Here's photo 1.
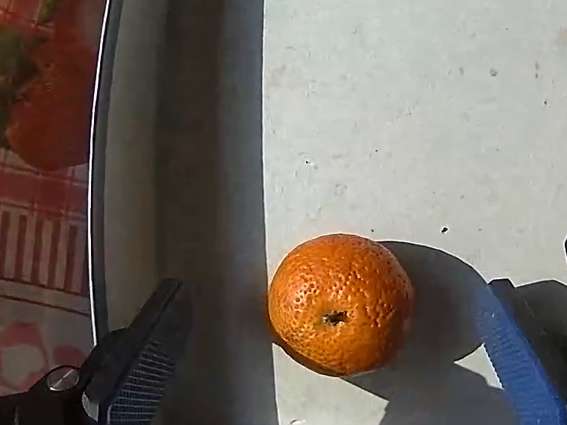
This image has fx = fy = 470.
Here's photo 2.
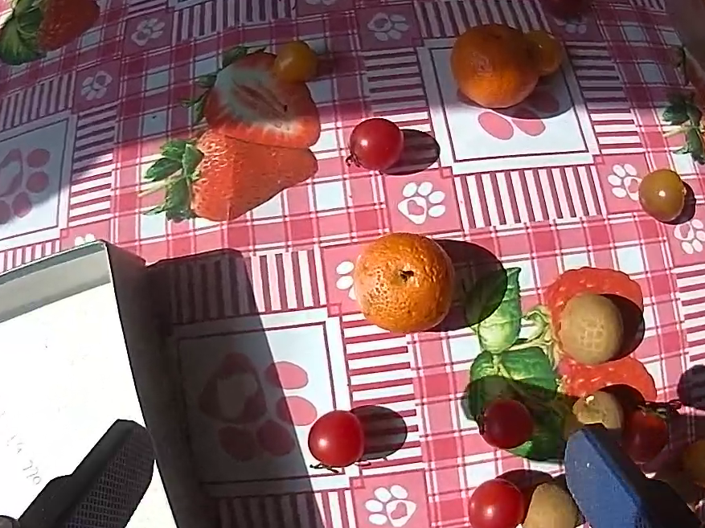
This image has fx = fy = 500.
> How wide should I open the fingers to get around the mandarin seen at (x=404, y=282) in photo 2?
1.4 inches
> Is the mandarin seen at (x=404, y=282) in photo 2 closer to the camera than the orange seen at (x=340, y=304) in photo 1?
no
